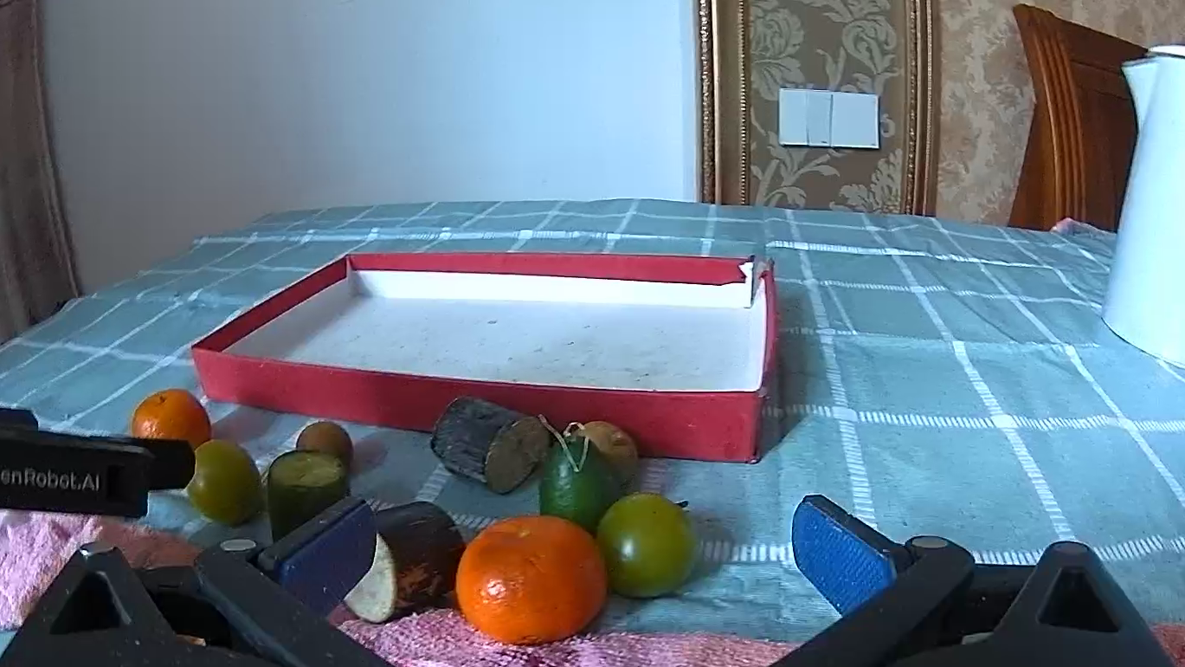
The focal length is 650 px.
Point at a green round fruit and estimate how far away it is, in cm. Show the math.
Location: (647, 539)
Opposite edges: (635, 494), (660, 595)
Apparent size = √((660 - 635)² + (595 - 494)²) = 104 px
Real size ≈ 3.4 cm
Distance from the camera = focal length · real size / apparent size = 650 · 3.4 / 104 = 21.2 cm
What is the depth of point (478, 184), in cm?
102.7
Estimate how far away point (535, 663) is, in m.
0.165
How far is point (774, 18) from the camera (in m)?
0.856
